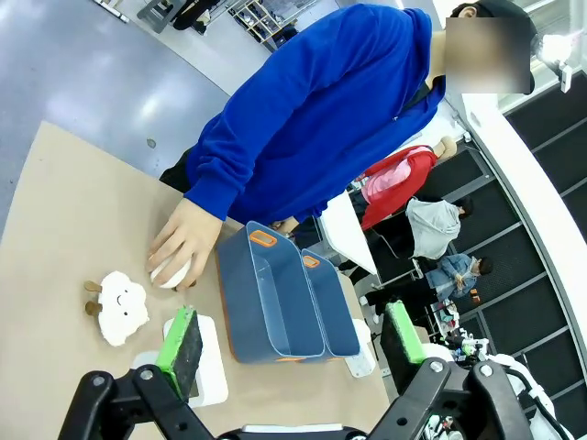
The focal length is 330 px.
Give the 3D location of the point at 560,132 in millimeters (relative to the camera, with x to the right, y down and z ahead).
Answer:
(3901, -1349, 3586)

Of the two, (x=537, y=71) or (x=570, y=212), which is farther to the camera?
(x=537, y=71)

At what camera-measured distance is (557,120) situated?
3660 mm

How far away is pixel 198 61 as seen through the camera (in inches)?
110.02

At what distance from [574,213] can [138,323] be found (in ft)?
15.747

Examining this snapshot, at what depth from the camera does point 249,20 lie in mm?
3860

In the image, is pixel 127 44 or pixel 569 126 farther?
pixel 569 126

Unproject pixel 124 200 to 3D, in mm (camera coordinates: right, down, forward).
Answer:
(-288, -43, 522)

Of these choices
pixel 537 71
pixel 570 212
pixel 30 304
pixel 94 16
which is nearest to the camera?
pixel 30 304

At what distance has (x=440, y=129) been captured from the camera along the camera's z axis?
5483 mm

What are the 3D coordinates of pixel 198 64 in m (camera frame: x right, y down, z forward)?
(-0.866, -1.487, 2.760)

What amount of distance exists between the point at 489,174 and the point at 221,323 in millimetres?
5213

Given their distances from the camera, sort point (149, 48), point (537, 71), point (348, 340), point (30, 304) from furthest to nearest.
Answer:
point (537, 71) > point (149, 48) > point (348, 340) > point (30, 304)

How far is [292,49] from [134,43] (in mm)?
2281

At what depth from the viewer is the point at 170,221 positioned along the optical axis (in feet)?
1.644

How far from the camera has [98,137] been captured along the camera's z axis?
1.509 meters

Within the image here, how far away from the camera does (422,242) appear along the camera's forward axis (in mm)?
3252

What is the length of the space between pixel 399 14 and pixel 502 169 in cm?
470.3

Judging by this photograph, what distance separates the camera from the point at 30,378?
266 millimetres

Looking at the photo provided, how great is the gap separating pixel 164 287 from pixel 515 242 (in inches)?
187.40

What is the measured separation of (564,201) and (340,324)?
170.15 inches

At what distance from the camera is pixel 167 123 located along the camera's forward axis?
81.63 inches

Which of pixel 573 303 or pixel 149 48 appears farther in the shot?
pixel 573 303
